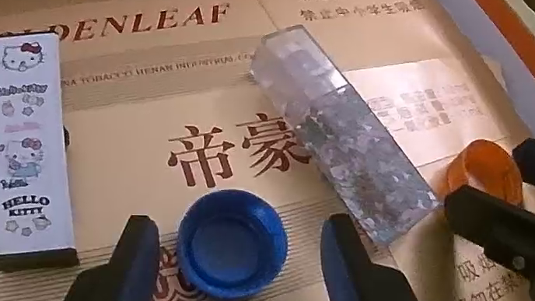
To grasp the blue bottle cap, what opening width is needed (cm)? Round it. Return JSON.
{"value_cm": 3}
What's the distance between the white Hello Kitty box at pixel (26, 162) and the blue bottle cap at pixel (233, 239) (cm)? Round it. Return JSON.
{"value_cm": 6}
